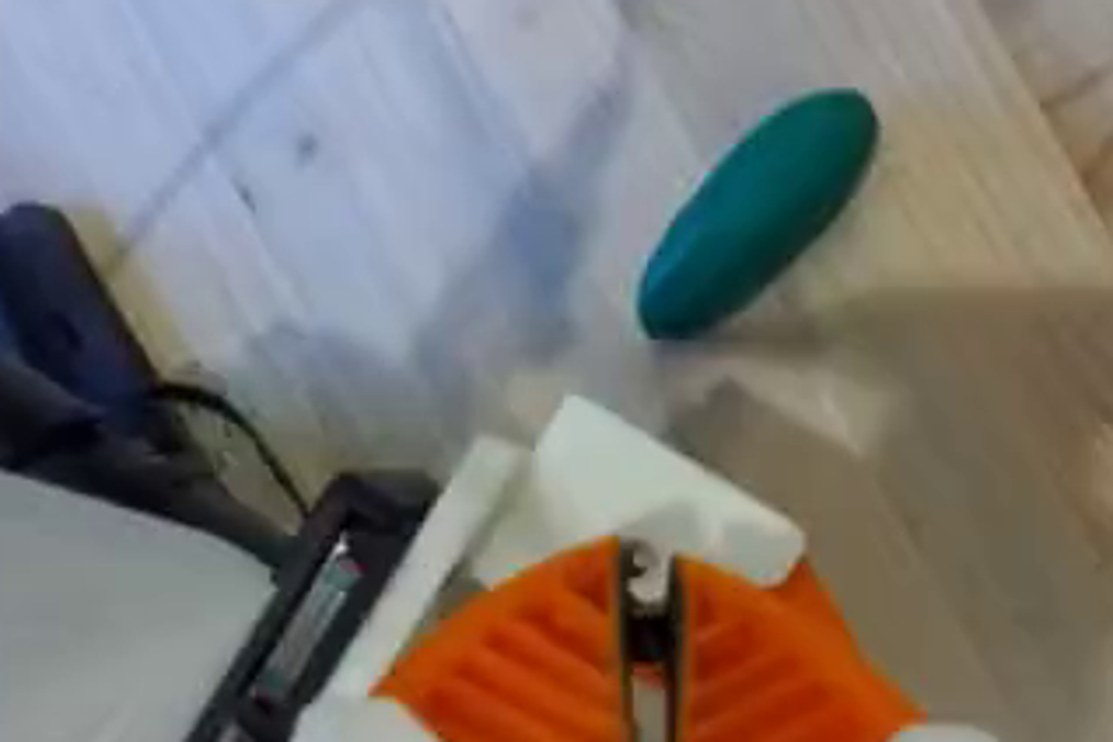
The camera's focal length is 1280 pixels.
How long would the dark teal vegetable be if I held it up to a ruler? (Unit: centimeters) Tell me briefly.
Measured along its longest side, the dark teal vegetable is about 8.8 centimeters.
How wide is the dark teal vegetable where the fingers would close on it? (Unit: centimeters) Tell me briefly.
For the dark teal vegetable, the width is 3.4 centimeters.
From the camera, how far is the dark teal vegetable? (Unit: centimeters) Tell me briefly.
The camera is separated from the dark teal vegetable by 35.9 centimeters.
